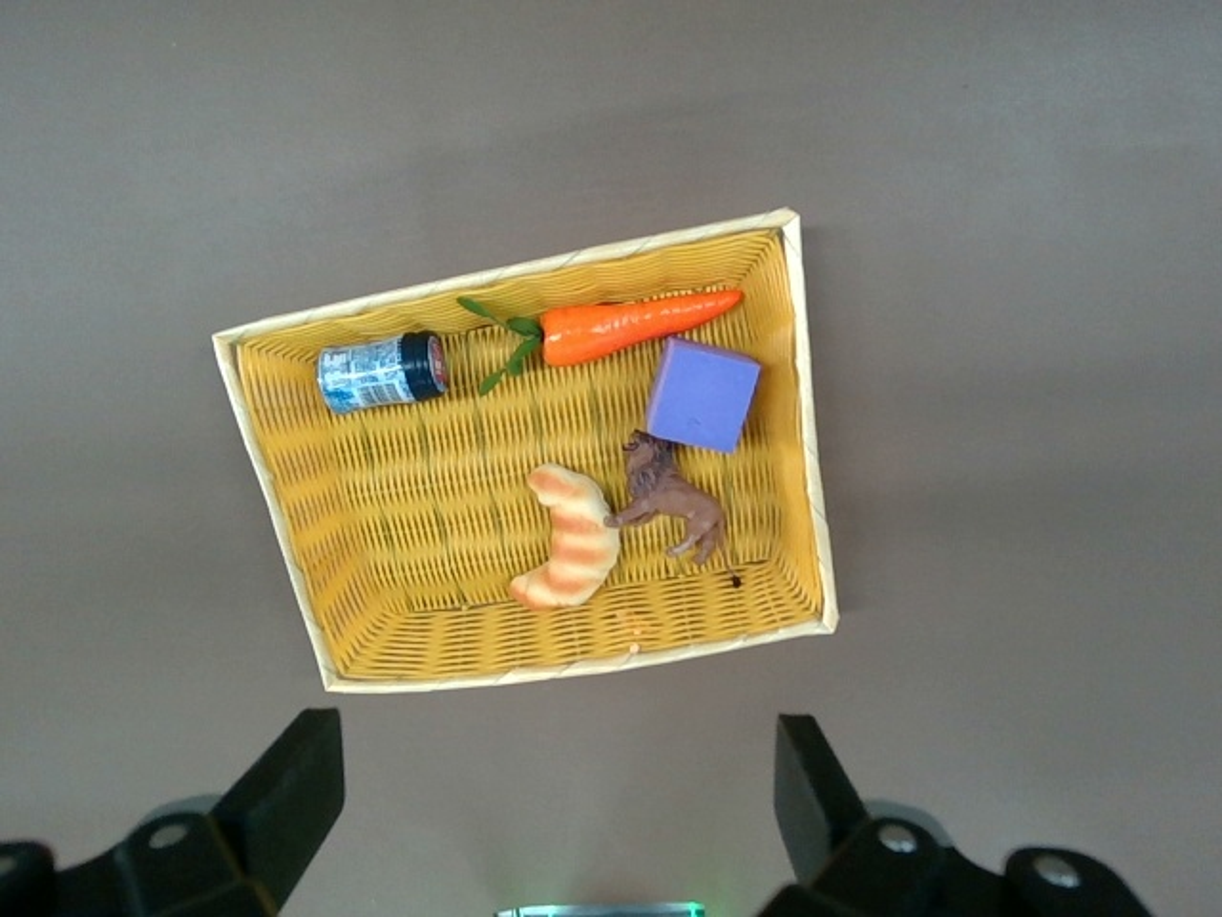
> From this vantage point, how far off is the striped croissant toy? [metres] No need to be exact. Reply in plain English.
Estimated at 0.55 meters.
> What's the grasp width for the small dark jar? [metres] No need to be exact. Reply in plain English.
0.04 meters or so.
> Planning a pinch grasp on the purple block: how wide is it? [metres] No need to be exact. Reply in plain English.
Something like 0.06 meters.
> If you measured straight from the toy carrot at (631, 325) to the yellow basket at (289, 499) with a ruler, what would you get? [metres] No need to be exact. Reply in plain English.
~0.28 meters
